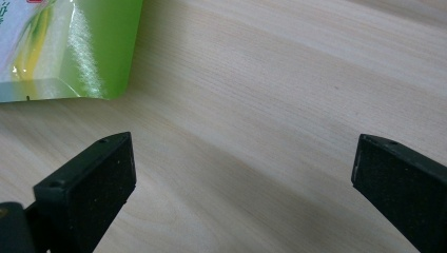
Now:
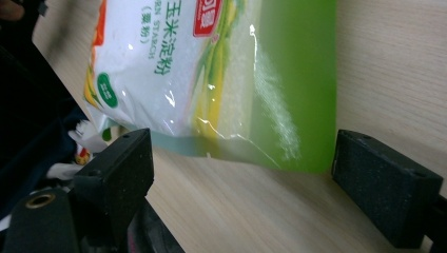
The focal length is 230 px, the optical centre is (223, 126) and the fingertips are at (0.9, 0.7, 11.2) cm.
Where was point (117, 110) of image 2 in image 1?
out of view
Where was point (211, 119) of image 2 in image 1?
[29, 65]
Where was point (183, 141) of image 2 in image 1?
[2, 87]
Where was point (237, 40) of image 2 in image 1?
[60, 5]
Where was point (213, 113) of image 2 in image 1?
[32, 60]
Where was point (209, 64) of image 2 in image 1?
[35, 23]
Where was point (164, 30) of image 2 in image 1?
out of view
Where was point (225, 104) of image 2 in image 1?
[43, 53]
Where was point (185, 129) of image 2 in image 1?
[3, 75]
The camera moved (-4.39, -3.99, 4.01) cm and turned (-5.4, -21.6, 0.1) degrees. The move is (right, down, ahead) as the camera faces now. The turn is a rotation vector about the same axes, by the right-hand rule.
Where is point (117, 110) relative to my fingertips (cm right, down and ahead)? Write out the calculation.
Match in image 1: out of view, so can't triangulate
Depth ≈ 15.6 cm
Right of the camera = (x - centre x) * depth / focal length = (117 - 223) * 15.6 / 230 = -7.2 cm
Down from the camera = (y - centre y) * depth / focal length = (110 - 126) * 15.6 / 230 = -1.1 cm
Offset = (right, down, depth) - fingertips = (-7.2, -1.1, 15.6) - (0.9, 0.7, 11.2) = (-8.1, -1.8, 4.4) cm
Would closing now pinch that exact spot? no
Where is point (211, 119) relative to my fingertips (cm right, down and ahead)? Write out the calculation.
Match in image 1: (29, 65)
Lens distortion: small
With the camera's turn undone = (29, 65) rotated by (5.4, 21.6, -0.1) degrees = (143, 56)
Shift in x = 143 - 211 = -68 px
Pixels from centre = 143 - 223 = -80 px
Depth = (focal length * move right - pixels from centre * move ahead) / shift = (230 * (-4.39) - (-80) * 4.01) / (-68) = (-1009.7 - (-320.8)) / (-68) = -688.9 / (-68) = 10.1 cm
Right of the camera = (x - centre x) * depth / focal length = (211 - 223) * 10.1 / 230 = -0.5 cm
Down from the camera = (y - centre y) * depth / focal length = (119 - 126) * 10.1 / 230 = -0.3 cm
Offset = (right, down, depth) - fingertips = (-0.5, -0.3, 10.1) - (0.9, 0.7, 11.2) = (-1.4, -1.0, -1.1) cm
Would closing now pinch that exact spot? maybe
